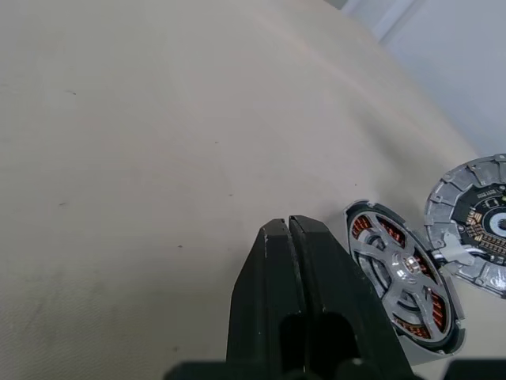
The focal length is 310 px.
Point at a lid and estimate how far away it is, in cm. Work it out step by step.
Position in the image: (466, 203)
Endpoints: (465, 163), (465, 279)
Size in the image = 279 - 163 = 116 px
True size ~ 7.8 cm
Depth = focal length * true size / size in the image = 310 * 7.8 / 116 = 20.8 cm
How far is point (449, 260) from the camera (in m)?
0.195
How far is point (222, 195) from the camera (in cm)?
17.0
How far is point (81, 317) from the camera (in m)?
0.103
